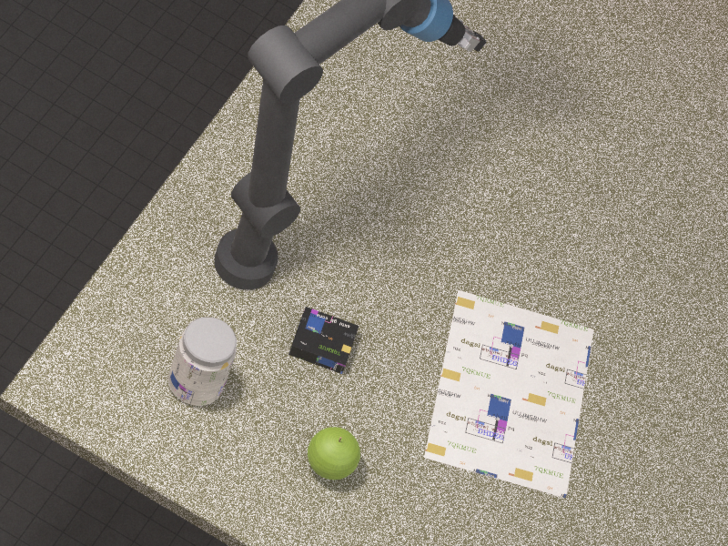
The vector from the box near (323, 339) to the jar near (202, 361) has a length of 0.24 meters.
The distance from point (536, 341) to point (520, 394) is 0.10 meters.
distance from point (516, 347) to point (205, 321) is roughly 0.50 meters
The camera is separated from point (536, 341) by 4.01 meters.
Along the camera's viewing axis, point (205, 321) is 3.75 meters out.
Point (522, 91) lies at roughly 4.26 meters from the camera.
